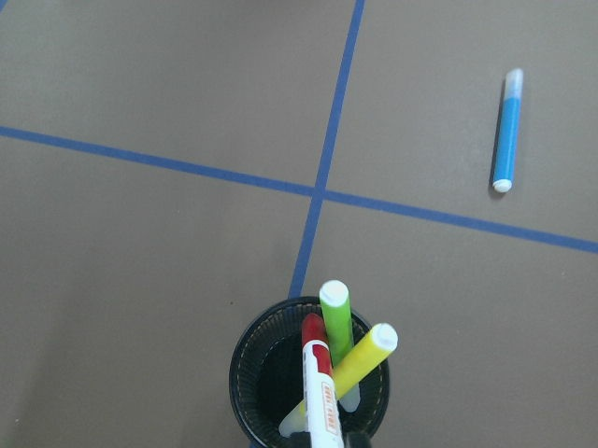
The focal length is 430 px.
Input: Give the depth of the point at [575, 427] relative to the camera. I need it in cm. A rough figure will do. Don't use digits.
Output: thirty-two centimetres
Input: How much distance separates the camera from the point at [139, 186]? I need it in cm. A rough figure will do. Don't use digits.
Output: forty centimetres
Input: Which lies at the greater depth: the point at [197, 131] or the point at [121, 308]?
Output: the point at [197, 131]
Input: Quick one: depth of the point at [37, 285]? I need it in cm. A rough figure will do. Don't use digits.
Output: thirty-seven centimetres
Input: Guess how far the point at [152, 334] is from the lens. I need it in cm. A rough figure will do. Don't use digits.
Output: thirty-five centimetres
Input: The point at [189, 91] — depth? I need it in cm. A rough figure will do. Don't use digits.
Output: forty-four centimetres
